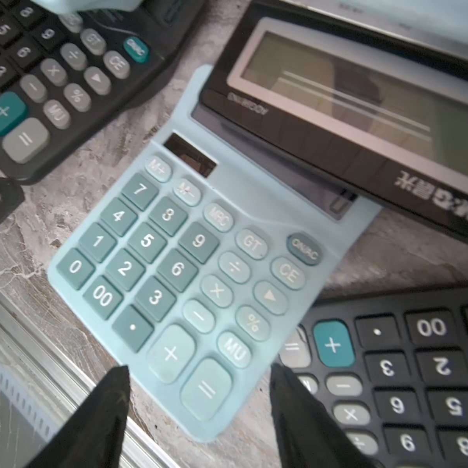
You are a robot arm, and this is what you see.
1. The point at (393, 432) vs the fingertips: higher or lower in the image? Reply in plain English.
In the image, the point at (393, 432) appears lower than the fingertips.
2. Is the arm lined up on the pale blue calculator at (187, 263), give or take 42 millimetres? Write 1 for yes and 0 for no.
1
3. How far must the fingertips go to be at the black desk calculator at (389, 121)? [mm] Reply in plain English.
Close to 116 millimetres.
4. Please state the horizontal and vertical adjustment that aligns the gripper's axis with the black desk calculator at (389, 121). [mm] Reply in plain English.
Go 72 millimetres to the right and 78 millimetres up.
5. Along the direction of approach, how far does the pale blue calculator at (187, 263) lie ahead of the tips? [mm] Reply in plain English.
Roughly 43 millimetres ahead of the tips.
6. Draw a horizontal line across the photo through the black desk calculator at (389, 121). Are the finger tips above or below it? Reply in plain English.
The finger tips appear below the black desk calculator at (389, 121) in the photo.
